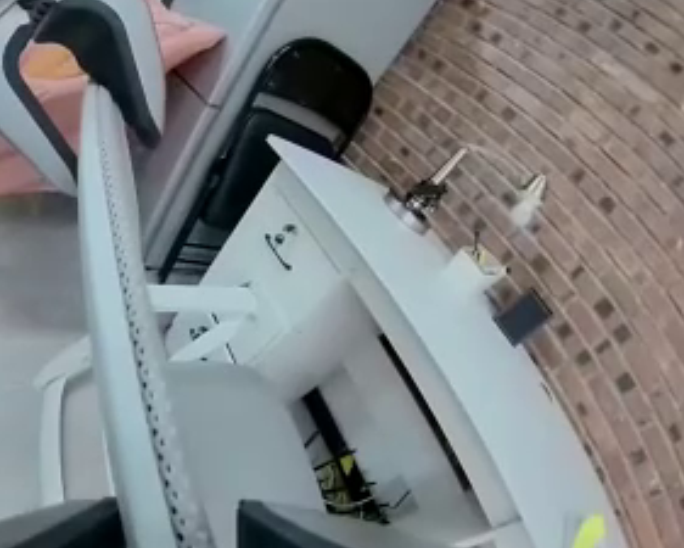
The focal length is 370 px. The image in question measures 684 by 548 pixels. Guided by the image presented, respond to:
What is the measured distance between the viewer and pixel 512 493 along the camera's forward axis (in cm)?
48.0

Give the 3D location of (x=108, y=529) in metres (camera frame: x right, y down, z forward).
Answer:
(-0.057, 0.070, 0.070)

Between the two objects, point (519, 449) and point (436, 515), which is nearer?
point (519, 449)

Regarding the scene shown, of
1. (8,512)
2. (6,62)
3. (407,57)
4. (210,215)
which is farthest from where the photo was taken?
(407,57)

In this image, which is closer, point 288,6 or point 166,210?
point 288,6

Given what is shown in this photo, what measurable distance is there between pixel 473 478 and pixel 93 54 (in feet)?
2.230

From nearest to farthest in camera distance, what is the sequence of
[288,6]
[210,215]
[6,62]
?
[6,62], [288,6], [210,215]

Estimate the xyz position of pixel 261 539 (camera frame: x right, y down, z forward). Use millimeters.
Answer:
(-16, 70, 83)

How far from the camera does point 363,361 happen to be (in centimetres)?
118.3

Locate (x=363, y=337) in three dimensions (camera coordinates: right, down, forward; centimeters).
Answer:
(7.0, 18.8, 114.8)

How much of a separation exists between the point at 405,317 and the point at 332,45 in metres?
0.823

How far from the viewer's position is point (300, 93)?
105.8 cm

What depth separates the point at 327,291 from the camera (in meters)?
0.766

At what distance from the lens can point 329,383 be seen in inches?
51.68

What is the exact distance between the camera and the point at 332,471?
47.52 inches

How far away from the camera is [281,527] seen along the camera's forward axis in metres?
0.081

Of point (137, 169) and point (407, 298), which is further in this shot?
point (137, 169)

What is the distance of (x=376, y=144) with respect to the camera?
4.475ft

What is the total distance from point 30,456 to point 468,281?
1.139 m

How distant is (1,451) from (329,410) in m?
1.067

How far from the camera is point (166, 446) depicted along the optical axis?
8.5 cm

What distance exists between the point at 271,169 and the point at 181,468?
1.139 meters

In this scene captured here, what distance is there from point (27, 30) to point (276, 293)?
74.4cm
